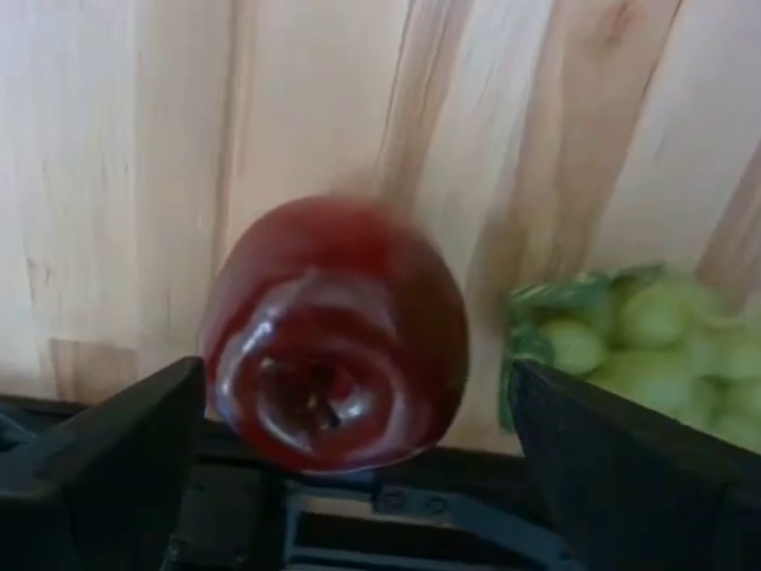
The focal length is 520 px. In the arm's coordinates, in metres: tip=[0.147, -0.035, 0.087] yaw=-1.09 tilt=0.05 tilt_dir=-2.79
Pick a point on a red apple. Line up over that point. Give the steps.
Red apple: pixel (335, 325)
Spot straight below the gripper: (350, 300)
Error right in the image ≈ -0.004 m
Error up in the image ≈ -0.008 m
Image right, in the arm's axes = (cos(yaw), sin(yaw)) = (cos(-1.09), sin(-1.09)) = (0.462, -0.887)
Image up, in the arm's axes = (-sin(yaw), cos(yaw)) = (0.887, 0.462)
Move = error right * image right + error up * image up = -0.004 * (0.462, -0.887) + (-0.008) * (0.887, 0.462) = (-0.009, 0.000) m
New position = tip + move = (0.147, -0.035) + (-0.009, 0.000) = (0.138, -0.035) m
Length of the move = sqrt((-0.009)^2 + 0.000^2) = 0.009 m
Lined up already (within 0.02 m)? 0.009 < 0.02, so yes
